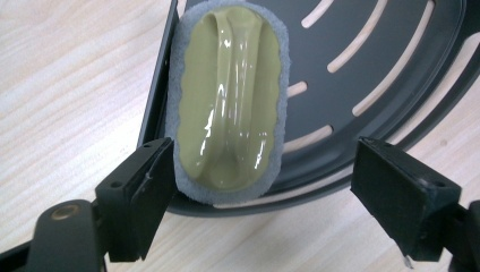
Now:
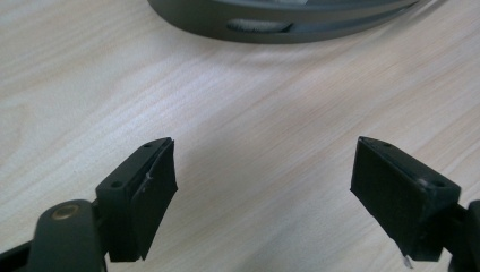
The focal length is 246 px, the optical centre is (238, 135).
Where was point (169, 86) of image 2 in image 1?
[174, 239]
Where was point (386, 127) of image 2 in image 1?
[348, 246]
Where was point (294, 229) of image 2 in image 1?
out of view
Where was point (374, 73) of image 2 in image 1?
[337, 204]
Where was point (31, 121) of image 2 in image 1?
out of view
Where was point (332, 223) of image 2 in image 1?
out of view
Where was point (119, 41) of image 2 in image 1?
hidden
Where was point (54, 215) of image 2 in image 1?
on the gripper
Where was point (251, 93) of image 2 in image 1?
[237, 235]
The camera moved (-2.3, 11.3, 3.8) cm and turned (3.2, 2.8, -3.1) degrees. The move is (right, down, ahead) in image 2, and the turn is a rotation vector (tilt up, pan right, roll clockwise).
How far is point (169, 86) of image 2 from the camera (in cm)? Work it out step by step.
Same point in image 1: (174, 239)
Lens distortion: small
Without the rotation = (174, 239) rotated by (-3.2, -2.8, 3.1) degrees = (153, 253)
Disparity in y = 253 - 86 = 167 px
Pixels from centre = 253 - 135 = 118 px
Depth = (focal length * move down - pixels from centre * move ahead) / disparity = (246 * 11.3 - 118 * 3.8) / 167 = (2779.8 - 448.4) / 167 = 2331.4 / 167 = 14.0 cm
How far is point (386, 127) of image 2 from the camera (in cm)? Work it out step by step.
Same point in image 1: (348, 246)
Lens distortion: small
Without the rotation = (348, 246) rotated by (-3.2, -2.8, 3.1) degrees = (330, 266)
Disparity in y = 266 - 127 = 139 px
Pixels from centre = 266 - 135 = 131 px
Depth = (focal length * move down - pixels from centre * move ahead) / disparity = (246 * 11.3 - 131 * 3.8) / 139 = (2779.8 - 497.8) / 139 = 2282 / 139 = 16.4 cm
